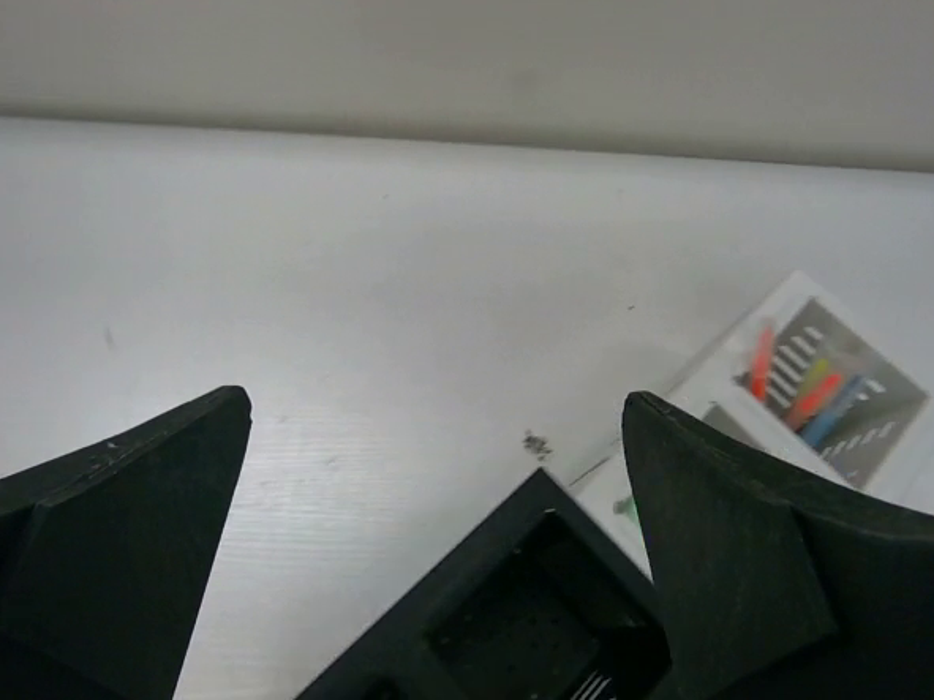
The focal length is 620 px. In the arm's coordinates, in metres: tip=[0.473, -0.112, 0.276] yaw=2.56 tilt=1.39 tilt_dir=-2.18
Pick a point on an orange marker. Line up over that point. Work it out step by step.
Orange marker: at (765, 345)
Going straight down, the gripper lands at: (394, 561)
Gap right in the image ≈ 0.177 m
Gap up in the image ≈ 0.085 m
Image right, in the arm's axes = (cos(yaw), sin(yaw)) = (cos(2.56), sin(2.56)) = (-0.836, 0.549)
Image up, in the arm's axes = (-sin(yaw), cos(yaw)) = (-0.549, -0.836)
Move = gap right · image right + gap up · image up = 0.177 · (-0.836, 0.549) + 0.085 · (-0.549, -0.836) = (-0.195, 0.026) m
Goal = tip + move = (0.473, -0.112) + (-0.195, 0.026) = (0.278, -0.086) m
Length of the move = √((-0.195)² + 0.026²) = 0.197 m
Already lined up (within 0.02 m)? 0.197 ≥ 0.02, so no
